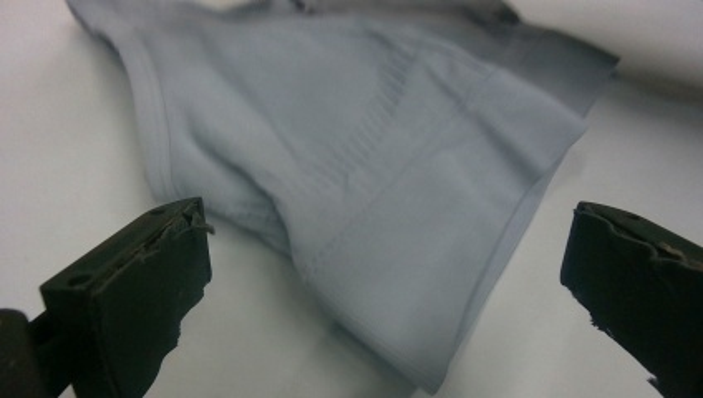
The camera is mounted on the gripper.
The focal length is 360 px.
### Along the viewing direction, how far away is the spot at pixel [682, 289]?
62mm, roughly.

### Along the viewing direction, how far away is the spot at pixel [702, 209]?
201mm, roughly.

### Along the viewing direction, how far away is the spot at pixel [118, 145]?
195mm, roughly.

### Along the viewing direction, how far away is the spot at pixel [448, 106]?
190mm, roughly.

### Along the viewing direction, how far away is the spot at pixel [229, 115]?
165mm, roughly.

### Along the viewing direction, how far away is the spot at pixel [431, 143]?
181mm, roughly.

